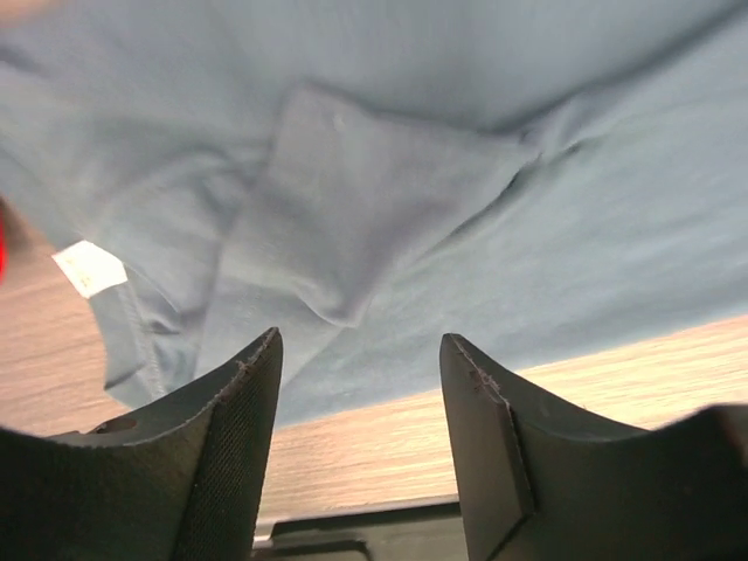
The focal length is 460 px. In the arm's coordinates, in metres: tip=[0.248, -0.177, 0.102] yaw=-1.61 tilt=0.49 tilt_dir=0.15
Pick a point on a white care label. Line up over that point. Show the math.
White care label: pixel (89, 268)
Where the gripper would land: (384, 250)
Offset right in the image ≈ -0.165 m
Offset up in the image ≈ -0.015 m
Image right, in the arm's axes = (cos(yaw), sin(yaw)) = (cos(-1.61), sin(-1.61)) = (-0.039, -0.999)
Image up, in the arm's axes = (-sin(yaw), cos(yaw)) = (0.999, -0.039)
Move = offset right * image right + offset up * image up = -0.165 * (-0.039, -0.999) + (-0.015) * (0.999, -0.039) = (-0.009, 0.165) m
New position = tip + move = (0.248, -0.177) + (-0.009, 0.165) = (0.239, -0.012) m
Length of the move = sqrt((-0.009)^2 + 0.165^2) = 0.165 m
Lined up already (within 0.02 m)? 0.165 >= 0.02, so no
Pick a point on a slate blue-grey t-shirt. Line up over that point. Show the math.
Slate blue-grey t-shirt: pixel (367, 178)
Where the gripper would land: (384, 250)
Offset right in the image ≈ -0.008 m
Offset up in the image ≈ 0.037 m
Image right, in the arm's axes = (cos(yaw), sin(yaw)) = (cos(-1.61), sin(-1.61)) = (-0.039, -0.999)
Image up, in the arm's axes = (-sin(yaw), cos(yaw)) = (0.999, -0.039)
Move = offset right * image right + offset up * image up = -0.008 * (-0.039, -0.999) + 0.037 * (0.999, -0.039) = (0.037, 0.007) m
New position = tip + move = (0.248, -0.177) + (0.037, 0.007) = (0.285, -0.170) m
Length of the move = sqrt(0.037^2 + 0.007^2) = 0.038 m
Lined up already (within 0.02 m)? 0.038 >= 0.02, so no
